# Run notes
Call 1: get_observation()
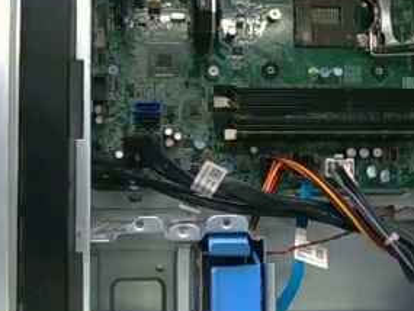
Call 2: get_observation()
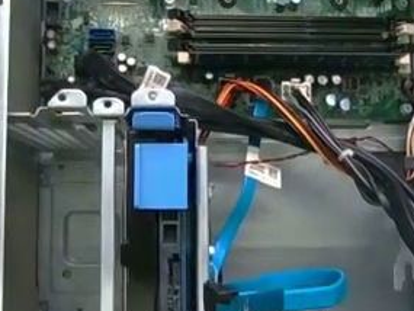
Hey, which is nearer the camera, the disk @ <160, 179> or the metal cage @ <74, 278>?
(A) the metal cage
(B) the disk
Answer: B
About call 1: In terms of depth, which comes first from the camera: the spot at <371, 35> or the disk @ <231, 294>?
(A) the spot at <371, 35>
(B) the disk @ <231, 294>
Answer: B
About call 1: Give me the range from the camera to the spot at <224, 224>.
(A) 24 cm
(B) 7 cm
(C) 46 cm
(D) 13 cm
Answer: A
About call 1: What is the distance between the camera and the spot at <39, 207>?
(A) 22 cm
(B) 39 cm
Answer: A
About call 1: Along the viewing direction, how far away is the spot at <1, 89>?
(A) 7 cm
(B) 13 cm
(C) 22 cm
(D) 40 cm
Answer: D
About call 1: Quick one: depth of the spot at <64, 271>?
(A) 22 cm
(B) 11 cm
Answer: A
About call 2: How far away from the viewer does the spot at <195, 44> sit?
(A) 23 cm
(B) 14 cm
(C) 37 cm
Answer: C
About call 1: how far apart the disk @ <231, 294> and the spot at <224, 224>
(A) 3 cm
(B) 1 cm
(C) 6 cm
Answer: A
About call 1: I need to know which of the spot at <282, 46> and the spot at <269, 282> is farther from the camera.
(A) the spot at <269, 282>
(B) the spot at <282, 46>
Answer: B
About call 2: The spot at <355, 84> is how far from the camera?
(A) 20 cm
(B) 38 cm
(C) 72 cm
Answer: B
